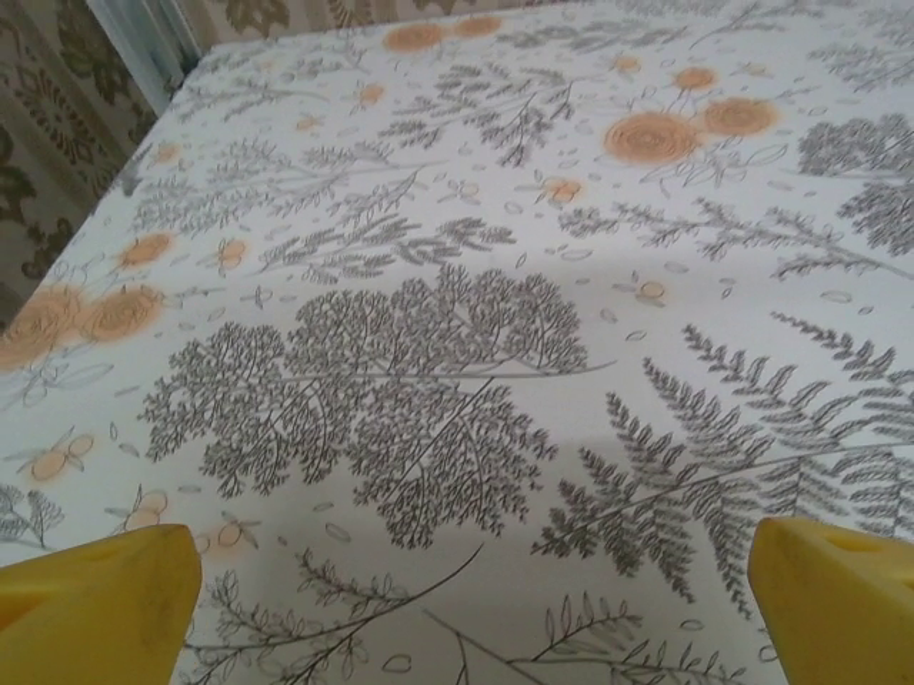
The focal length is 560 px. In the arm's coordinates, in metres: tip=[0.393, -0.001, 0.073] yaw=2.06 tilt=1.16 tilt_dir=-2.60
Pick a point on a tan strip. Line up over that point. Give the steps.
Tan strip: at (33, 39)
Going straight down, the gripper lands at: (501, 631)
Offset right in the image: about -0.259 m
Offset up in the image: about 0.322 m
Image right, in the arm's axes = (cos(yaw), sin(yaw)) = (cos(2.06), sin(2.06)) = (-0.470, 0.883)
Image up, in the arm's axes = (-sin(yaw), cos(yaw)) = (-0.883, -0.470)
Move = offset right * image right + offset up * image up = -0.259 * (-0.470, 0.883) + 0.322 * (-0.883, -0.470) = (-0.163, -0.380) m
Goal = tip + move = (0.393, -0.001) + (-0.163, -0.380) = (0.230, -0.381) m
Length of the move = sqrt((-0.163)^2 + (-0.380)^2) = 0.413 m
Lined up to begin with (within 0.02 m)? 0.413 >= 0.02, so no
